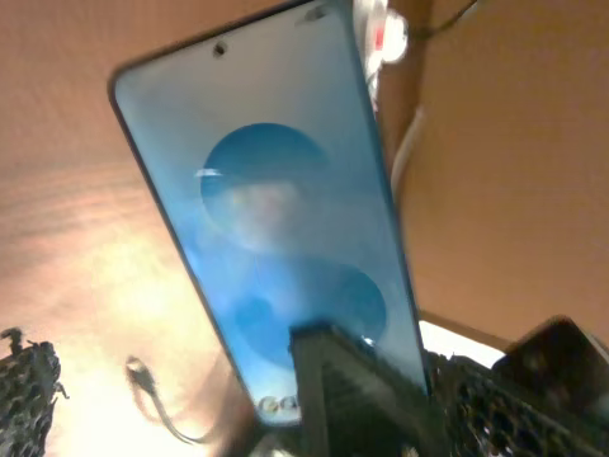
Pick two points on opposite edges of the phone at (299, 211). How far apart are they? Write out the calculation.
True size ≈ 6.9 cm
Endpoints: (176, 242), (389, 190)
Size in the image = √((389 - 176)² + (242 - 190)²) = 219 px
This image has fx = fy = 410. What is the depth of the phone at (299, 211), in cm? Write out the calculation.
Distance from the camera = focal length · true size / size in the image = 410 · 6.9 / 219 = 12.9 cm
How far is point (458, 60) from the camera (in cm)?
77.3
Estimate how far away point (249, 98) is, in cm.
11.8
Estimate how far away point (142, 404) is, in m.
0.328
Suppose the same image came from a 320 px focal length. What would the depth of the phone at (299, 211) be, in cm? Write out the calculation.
Distance from the camera = focal length · true size / size in the image = 320 · 6.9 / 219 = 10.1 cm
